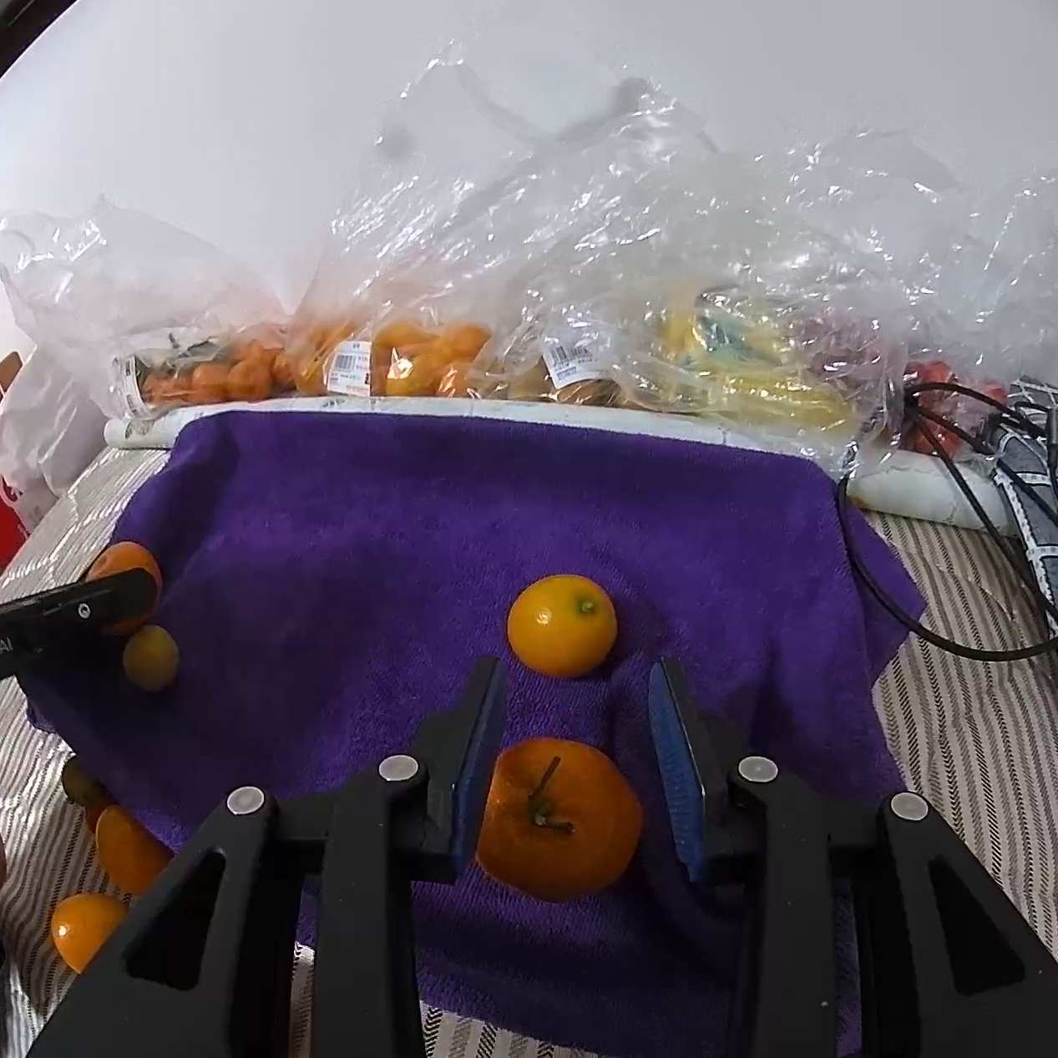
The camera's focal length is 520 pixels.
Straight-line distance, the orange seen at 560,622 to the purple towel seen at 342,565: 11.5 centimeters.
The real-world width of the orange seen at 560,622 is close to 3.5 centimeters.
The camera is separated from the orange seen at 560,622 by 15.3 centimeters.
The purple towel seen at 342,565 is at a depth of 21.0 centimeters.
